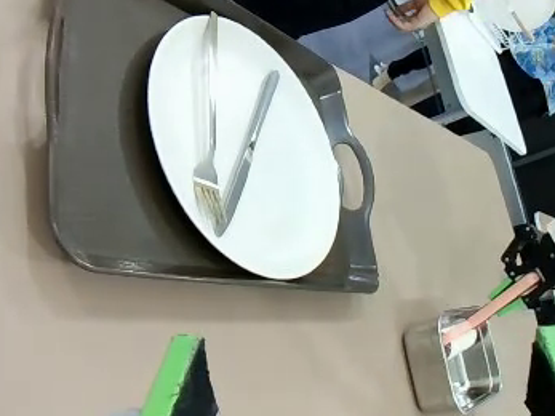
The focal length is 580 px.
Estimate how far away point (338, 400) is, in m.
0.538
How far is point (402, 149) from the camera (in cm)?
87.6
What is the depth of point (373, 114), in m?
0.830
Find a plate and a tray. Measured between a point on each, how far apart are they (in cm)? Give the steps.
Plate: pixel (283, 228), depth: about 53.1 cm
Tray: pixel (119, 223), depth: about 38.5 cm
Difference in the image plane: about 10.0 cm
Depth difference = 53.1 - 38.5 = 14.6 cm
Distance = sqrt(difference in the image plane^2 + depth difference^2) = sqrt(10.0^2 + 14.6^2) = 17.7 cm
